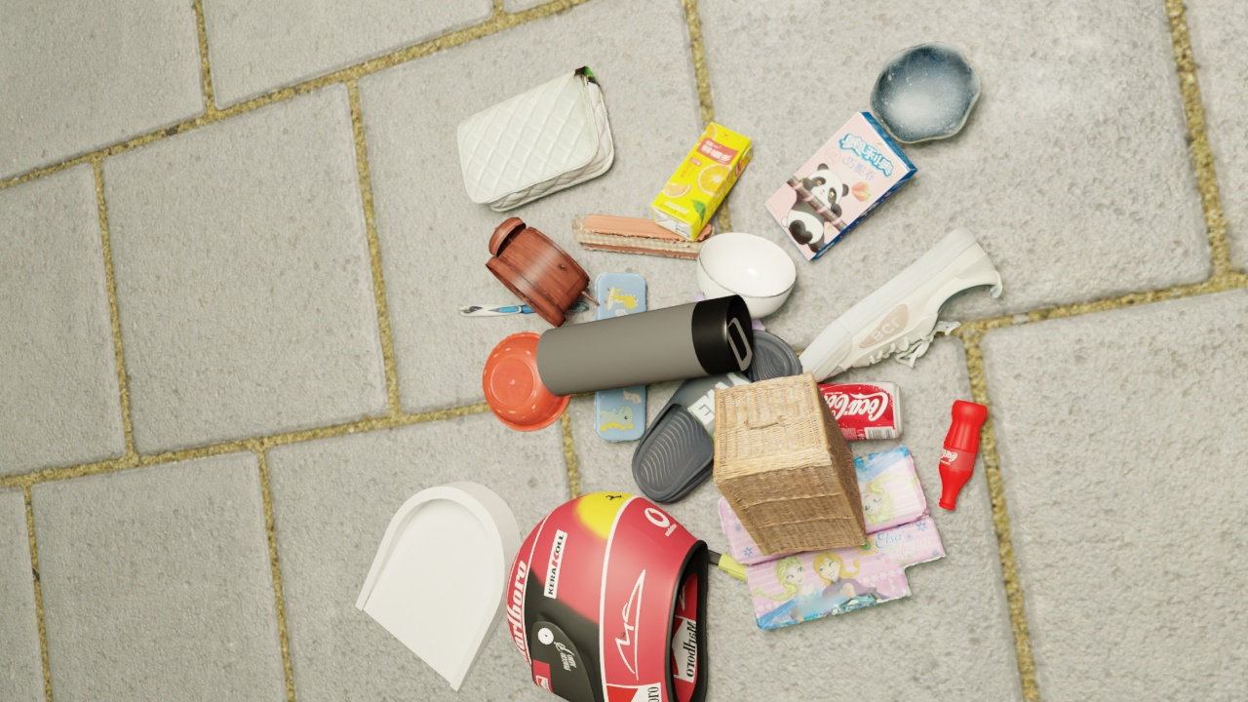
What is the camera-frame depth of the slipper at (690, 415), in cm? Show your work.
Opposite edges: (778, 337), (640, 490)
True size across the line of sight ≈ 23.7 cm
Apparent size = √((778 - 640)² + (490 - 337)²) = 206 px
Focal length ≈ 890 px
Distance = focal length × true size / apparent size = 890 × 23.7 / 206 = 102.4 cm
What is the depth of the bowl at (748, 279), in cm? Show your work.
Opposite edges: (696, 275), (796, 275)
True size across the line of sight ≈ 11.6 cm
Apparent size = 796 - 696 = 100 px
Distance = focal length × true size / apparent size = 890 × 11.6 / 100 = 103.2 cm
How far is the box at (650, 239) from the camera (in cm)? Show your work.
Opposite edges: (572, 225), (709, 237)
True size across the line of sight ≈ 17.0 cm
Apparent size = √((709 - 572)² + (237 - 225)²) = 138 px
Distance = focal length × true size / apparent size = 890 × 17.0 / 138 = 109.6 cm
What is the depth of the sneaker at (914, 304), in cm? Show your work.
Opposite edges: (820, 381), (987, 254)
True size across the line of sight ≈ 22.8 cm
Apparent size = √((987 - 820)² + (381 - 254)²) = 210 px
Distance = focal length × true size / apparent size = 890 × 22.8 / 210 = 96.6 cm
